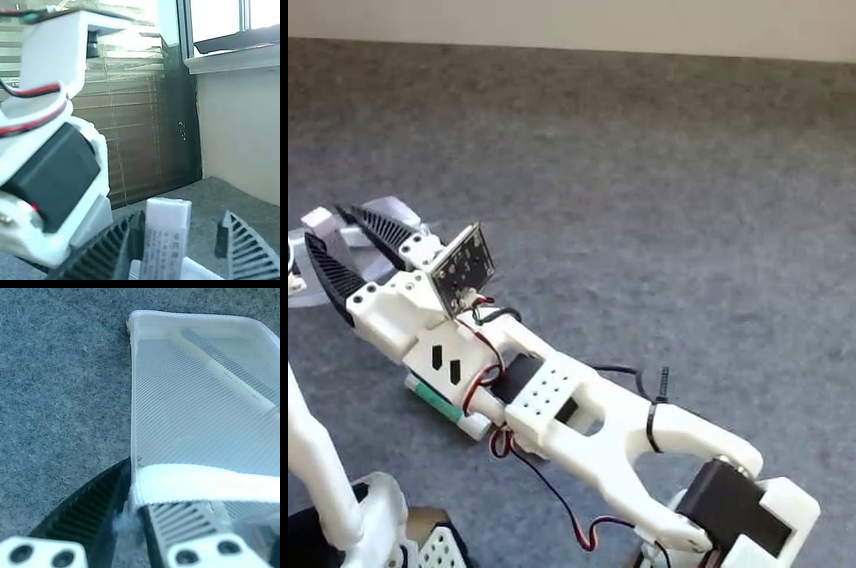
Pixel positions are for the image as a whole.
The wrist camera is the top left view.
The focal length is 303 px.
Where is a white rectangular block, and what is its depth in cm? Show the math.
Position in the image: (161, 269)
Opposite edges: (142, 259), (181, 263)
Apparent size = √((181 - 142)² + (263 - 259)²) = 39 px
Actual size ≈ 1.5 cm
Depth = focal length · actual size / apparent size = 303 · 1.5 / 39 = 11.7 cm
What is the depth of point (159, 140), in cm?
68.3
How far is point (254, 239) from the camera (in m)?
0.103
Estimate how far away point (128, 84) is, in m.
0.622
